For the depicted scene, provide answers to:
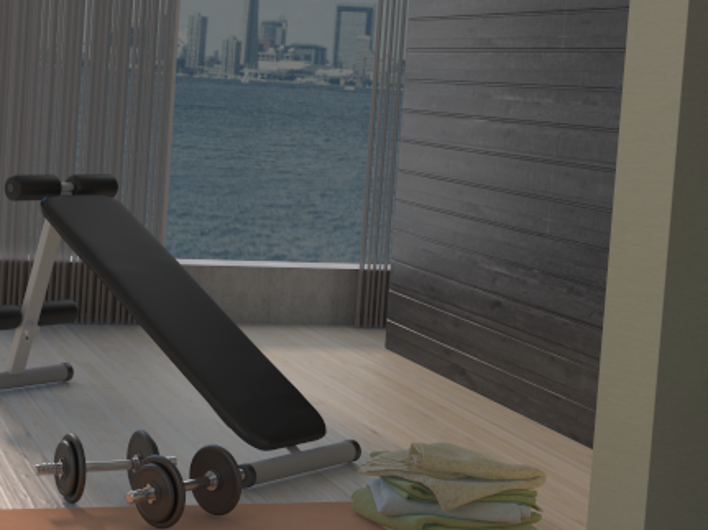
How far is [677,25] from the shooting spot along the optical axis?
9.31ft

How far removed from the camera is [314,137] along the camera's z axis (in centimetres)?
3566

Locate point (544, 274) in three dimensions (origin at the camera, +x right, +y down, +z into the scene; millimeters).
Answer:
(639, 29, 5042)

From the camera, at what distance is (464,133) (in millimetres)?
5599

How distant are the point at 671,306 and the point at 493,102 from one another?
2593mm

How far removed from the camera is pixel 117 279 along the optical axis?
4.32 metres

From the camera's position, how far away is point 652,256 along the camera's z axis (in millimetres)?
2907

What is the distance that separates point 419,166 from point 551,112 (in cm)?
104

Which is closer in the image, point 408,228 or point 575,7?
point 575,7

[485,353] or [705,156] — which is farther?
[485,353]

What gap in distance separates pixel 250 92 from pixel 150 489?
32.7 metres

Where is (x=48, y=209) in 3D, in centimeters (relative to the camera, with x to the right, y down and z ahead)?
(-95, -17, 447)

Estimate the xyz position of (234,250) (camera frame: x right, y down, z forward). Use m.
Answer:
(-2.99, -0.37, 36.25)

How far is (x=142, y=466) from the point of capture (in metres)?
3.51

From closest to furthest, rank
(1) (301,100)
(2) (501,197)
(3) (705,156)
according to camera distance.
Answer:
(3) (705,156) → (2) (501,197) → (1) (301,100)

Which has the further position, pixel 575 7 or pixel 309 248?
pixel 309 248

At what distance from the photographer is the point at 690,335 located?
2907mm

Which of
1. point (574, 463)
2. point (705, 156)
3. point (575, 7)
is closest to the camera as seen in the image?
point (705, 156)

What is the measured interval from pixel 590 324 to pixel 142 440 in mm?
1663

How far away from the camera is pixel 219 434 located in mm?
4517

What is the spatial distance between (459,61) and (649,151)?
9.16 feet

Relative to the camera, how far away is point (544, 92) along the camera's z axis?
16.6 feet

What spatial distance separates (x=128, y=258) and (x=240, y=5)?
31803mm
